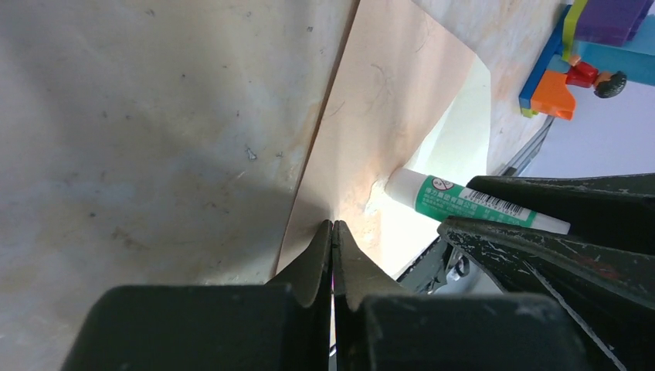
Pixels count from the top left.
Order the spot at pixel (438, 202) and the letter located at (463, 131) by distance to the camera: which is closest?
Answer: the spot at pixel (438, 202)
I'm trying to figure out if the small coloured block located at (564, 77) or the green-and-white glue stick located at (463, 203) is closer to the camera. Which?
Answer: the green-and-white glue stick
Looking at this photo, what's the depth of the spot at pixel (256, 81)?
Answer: roughly 0.090 meters
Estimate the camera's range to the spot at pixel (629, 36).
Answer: roughly 0.283 meters
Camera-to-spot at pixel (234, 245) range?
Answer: roughly 0.112 meters
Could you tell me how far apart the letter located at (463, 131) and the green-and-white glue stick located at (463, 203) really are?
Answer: roughly 0.113 meters
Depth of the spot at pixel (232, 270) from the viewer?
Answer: roughly 0.117 meters
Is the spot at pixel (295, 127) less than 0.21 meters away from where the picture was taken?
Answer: yes
